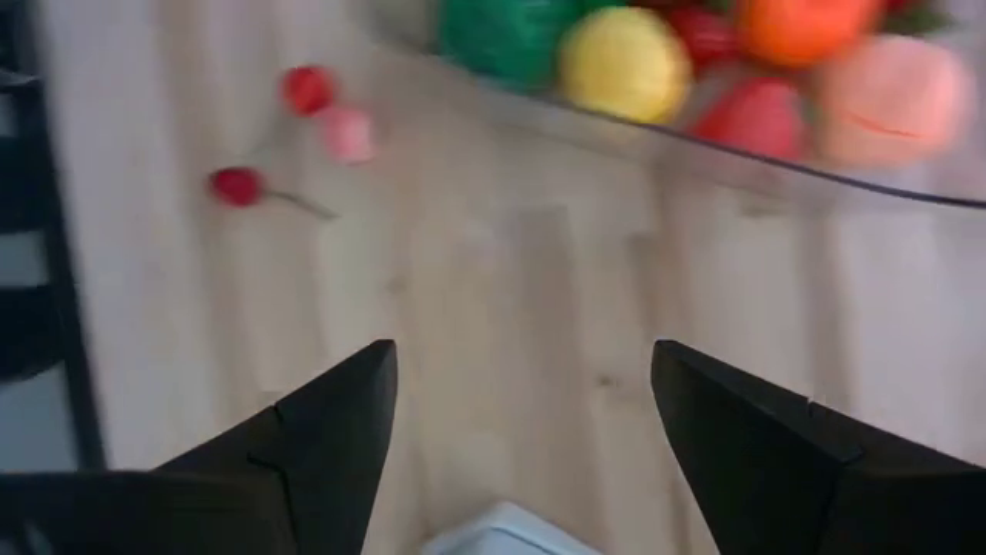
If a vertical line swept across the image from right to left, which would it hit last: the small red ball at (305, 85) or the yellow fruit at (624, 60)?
the small red ball
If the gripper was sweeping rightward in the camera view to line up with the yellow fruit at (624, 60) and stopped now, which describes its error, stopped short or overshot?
stopped short
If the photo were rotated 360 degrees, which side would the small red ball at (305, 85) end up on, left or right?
left
